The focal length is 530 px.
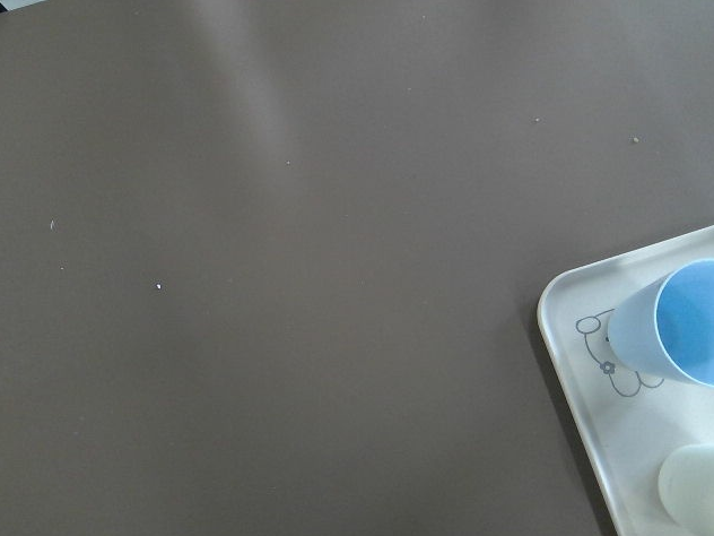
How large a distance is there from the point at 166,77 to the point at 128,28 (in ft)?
0.194

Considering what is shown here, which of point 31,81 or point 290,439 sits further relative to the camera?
point 31,81

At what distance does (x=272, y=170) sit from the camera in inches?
16.54

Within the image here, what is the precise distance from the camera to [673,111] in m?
0.429

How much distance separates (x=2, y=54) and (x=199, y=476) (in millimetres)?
386

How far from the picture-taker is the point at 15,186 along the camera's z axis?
16.49 inches

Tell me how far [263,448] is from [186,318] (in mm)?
112

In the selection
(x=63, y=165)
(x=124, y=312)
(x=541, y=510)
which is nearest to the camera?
(x=541, y=510)

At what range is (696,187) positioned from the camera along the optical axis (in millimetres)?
415

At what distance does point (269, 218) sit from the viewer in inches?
16.21

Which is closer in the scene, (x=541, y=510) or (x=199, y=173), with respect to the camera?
(x=541, y=510)

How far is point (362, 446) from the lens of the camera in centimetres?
37.5

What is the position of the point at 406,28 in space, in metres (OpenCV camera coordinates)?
(0.042, -0.202, 0.447)

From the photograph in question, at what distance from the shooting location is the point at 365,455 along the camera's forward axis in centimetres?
37.4

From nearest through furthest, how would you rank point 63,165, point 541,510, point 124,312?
point 541,510
point 124,312
point 63,165

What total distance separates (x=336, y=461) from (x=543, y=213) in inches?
9.65

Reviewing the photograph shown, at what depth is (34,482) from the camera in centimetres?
37.1

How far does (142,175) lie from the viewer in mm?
420

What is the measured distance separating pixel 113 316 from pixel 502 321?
11.51 inches

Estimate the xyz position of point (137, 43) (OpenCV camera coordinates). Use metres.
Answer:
(-0.186, -0.190, 0.445)

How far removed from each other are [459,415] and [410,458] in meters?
0.046

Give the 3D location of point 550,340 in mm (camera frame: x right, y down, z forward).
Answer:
(141, 53, 382)
